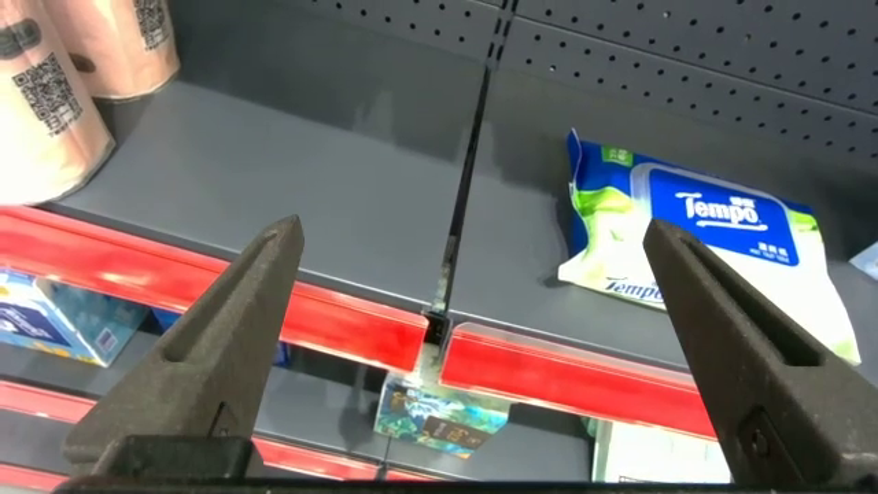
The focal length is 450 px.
Teleop here, how wide is the QR code seen at (44, 84) so I can set the jaws? Use metres.
=> 0.02
How far away from the viewer does the QR code seen at (44, 84) sit? Use metres.
=> 0.23
